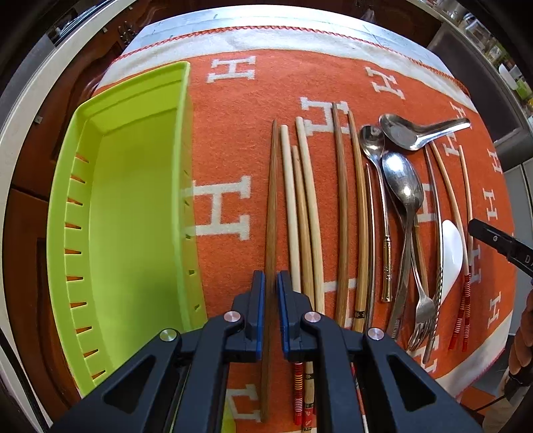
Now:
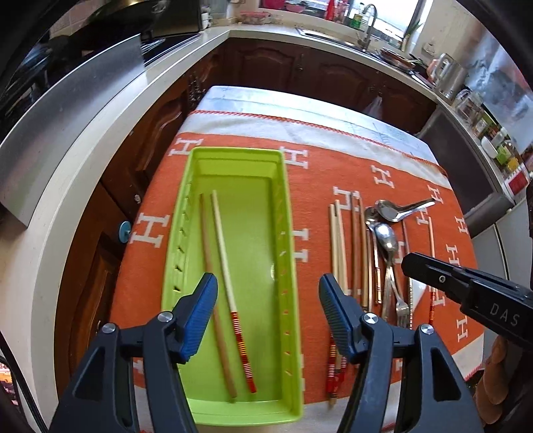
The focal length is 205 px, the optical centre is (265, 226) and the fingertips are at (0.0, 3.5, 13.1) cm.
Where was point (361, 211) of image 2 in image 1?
[353, 132]
